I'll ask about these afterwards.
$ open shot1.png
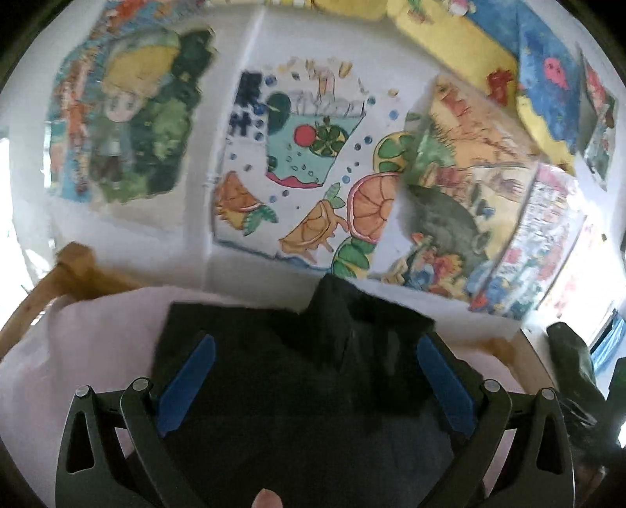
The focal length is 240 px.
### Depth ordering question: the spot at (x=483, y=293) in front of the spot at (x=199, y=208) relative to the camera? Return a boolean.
False

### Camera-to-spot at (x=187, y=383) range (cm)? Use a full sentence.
The range from the camera to the spot at (x=187, y=383) is 7.5 cm.

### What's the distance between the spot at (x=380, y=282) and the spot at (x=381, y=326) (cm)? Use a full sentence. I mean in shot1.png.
The vector from the spot at (x=380, y=282) to the spot at (x=381, y=326) has a length of 8.6 cm.

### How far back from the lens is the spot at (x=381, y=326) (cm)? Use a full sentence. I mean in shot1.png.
Looking through the camera, the spot at (x=381, y=326) is about 36.3 cm away.

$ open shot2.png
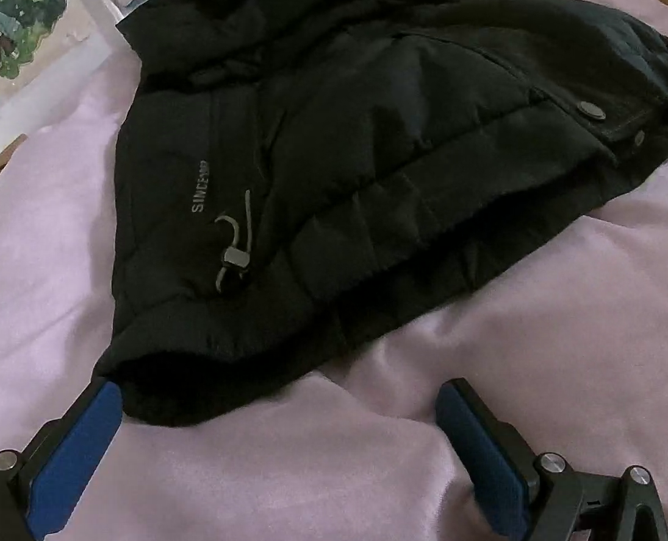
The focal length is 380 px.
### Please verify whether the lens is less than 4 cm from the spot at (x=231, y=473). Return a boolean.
False

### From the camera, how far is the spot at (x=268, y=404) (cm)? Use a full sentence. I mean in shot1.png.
Measured from the camera, the spot at (x=268, y=404) is 22.3 cm away.

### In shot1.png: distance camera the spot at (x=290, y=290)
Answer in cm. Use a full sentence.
By my estimate, the spot at (x=290, y=290) is 41.7 cm from the camera.

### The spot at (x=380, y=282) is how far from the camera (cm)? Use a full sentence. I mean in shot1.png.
The spot at (x=380, y=282) appears at a camera distance of 41.4 cm.

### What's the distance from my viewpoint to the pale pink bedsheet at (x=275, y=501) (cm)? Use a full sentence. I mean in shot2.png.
Measured from the camera, the pale pink bedsheet at (x=275, y=501) is 8.0 cm away.

